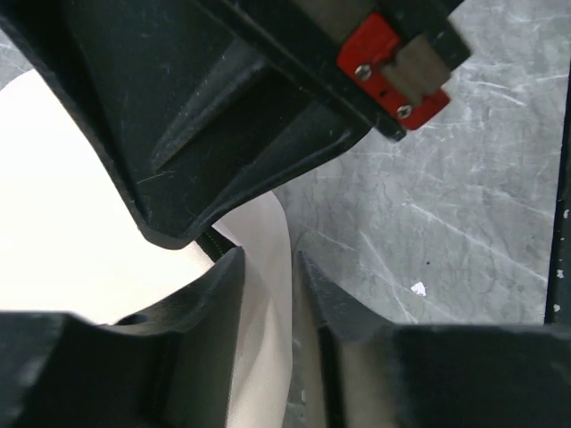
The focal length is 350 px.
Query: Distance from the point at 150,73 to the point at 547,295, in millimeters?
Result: 248 mm
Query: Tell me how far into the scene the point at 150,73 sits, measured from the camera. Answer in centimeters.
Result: 7.0 cm
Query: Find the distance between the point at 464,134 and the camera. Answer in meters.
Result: 0.246 m
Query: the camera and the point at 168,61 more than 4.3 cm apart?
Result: yep
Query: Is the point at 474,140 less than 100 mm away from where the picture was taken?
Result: nope
